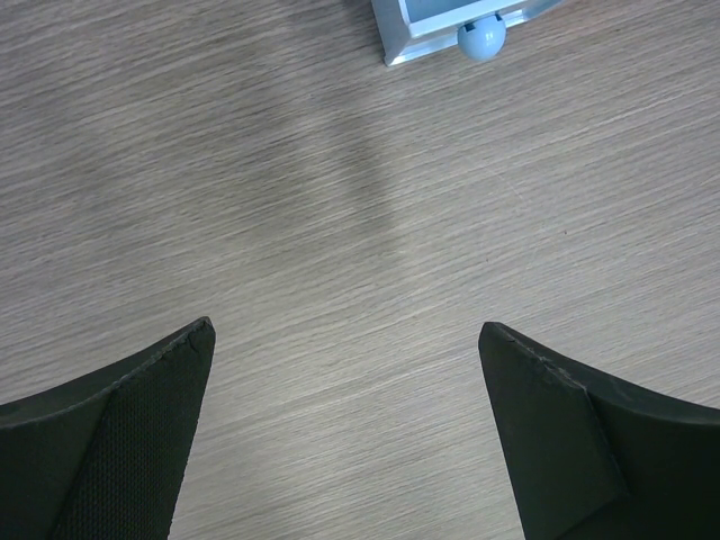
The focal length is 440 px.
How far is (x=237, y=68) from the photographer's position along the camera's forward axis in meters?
0.21

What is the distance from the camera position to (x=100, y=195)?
0.22 metres

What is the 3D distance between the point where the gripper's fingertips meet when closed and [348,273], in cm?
9.6

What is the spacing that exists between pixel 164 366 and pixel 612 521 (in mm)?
101

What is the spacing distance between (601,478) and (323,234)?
178 millimetres

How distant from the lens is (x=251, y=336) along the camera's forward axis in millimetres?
248

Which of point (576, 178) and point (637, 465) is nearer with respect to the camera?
point (637, 465)

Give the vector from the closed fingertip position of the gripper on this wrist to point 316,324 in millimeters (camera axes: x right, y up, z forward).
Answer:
(-22, -11, 101)

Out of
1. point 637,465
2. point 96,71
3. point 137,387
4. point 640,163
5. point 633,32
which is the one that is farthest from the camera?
point 640,163

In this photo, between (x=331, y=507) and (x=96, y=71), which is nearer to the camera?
(x=96, y=71)

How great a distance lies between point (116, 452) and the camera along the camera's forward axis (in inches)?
3.43

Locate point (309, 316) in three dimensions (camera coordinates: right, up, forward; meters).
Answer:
(-0.029, -0.025, 0.248)

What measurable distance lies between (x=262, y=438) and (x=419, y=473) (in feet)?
0.34

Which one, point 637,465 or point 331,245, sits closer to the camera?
point 637,465

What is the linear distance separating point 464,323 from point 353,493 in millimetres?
134

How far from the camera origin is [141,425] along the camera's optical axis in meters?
0.10

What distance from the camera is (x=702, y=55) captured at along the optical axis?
23.0 cm

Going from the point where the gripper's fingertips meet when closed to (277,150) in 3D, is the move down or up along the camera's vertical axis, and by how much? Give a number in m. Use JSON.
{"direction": "up", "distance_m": 0.079}

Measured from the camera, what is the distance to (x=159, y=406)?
10.7cm

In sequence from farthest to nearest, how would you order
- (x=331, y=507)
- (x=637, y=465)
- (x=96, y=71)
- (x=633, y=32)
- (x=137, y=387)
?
(x=331, y=507) → (x=633, y=32) → (x=96, y=71) → (x=137, y=387) → (x=637, y=465)

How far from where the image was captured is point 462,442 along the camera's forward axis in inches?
11.24

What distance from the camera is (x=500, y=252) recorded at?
250 mm

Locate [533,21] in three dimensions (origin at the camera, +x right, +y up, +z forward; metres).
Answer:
(0.085, 0.124, 0.216)

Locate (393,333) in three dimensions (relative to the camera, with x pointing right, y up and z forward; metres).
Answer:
(0.019, -0.035, 0.257)

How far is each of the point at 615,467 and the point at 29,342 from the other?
10.75 inches

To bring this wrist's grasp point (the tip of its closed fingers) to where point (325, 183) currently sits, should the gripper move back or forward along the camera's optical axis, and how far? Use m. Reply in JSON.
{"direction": "forward", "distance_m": 0.078}

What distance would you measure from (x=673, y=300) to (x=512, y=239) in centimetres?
11.8
